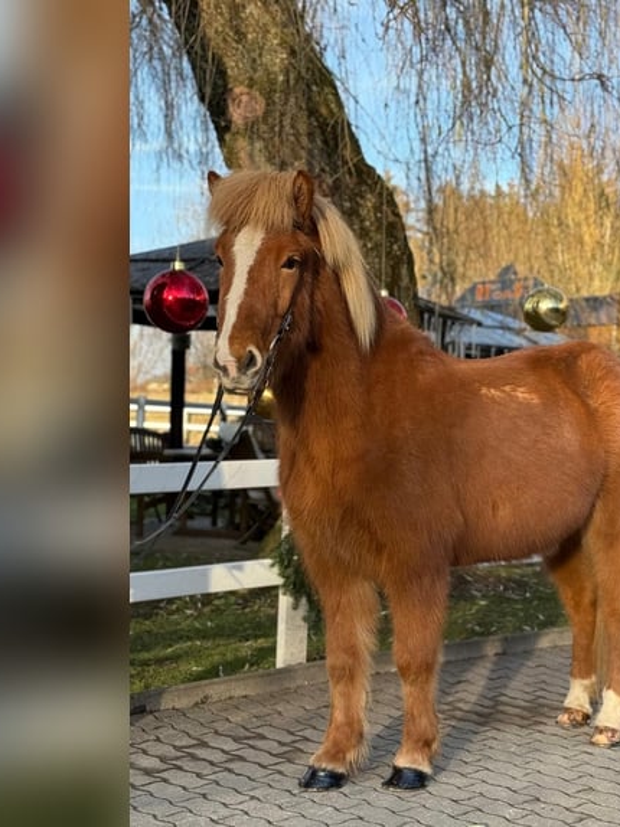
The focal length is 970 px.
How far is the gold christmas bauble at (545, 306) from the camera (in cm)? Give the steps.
Edges: (521, 309), (569, 309)
True size ≈ 26.7 cm
Apparent size = 569 − 521 = 48 px
Distance = focal length × true size / apparent size = 970 × 26.7 / 48 = 539.6 cm
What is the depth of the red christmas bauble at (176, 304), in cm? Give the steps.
Edges: (174, 266), (174, 334)
True size ≈ 29.9 cm
Apparent size = 334 − 266 = 68 px
Distance = focal length × true size / apparent size = 970 × 29.9 / 68 = 426.5 cm
